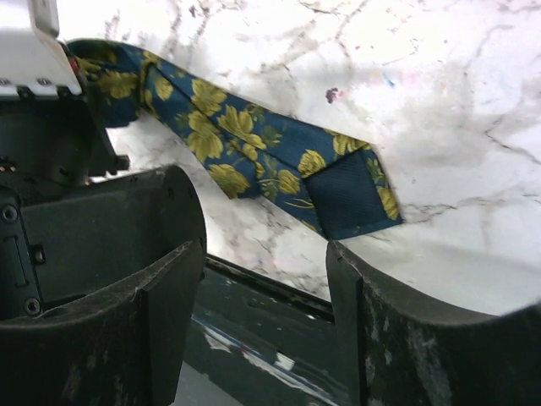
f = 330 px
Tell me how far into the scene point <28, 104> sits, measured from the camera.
about 183mm
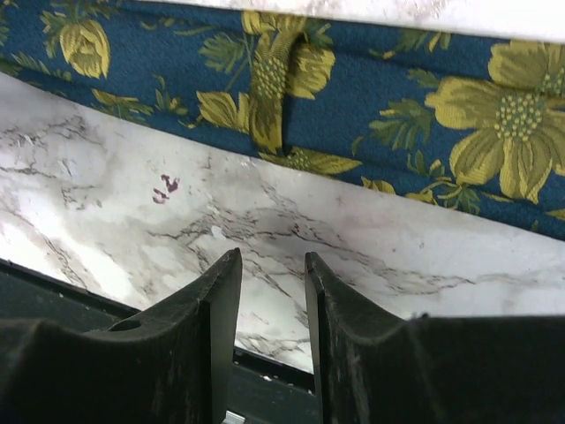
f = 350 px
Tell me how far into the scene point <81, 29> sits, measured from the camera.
about 137mm
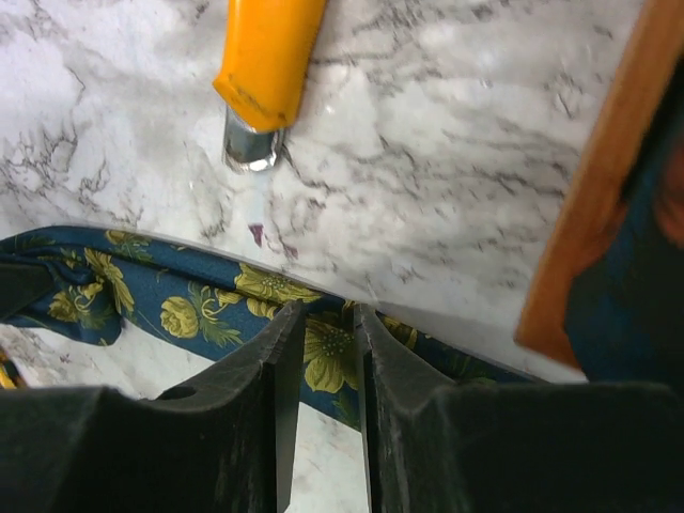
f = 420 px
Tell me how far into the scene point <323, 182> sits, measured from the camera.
about 147mm
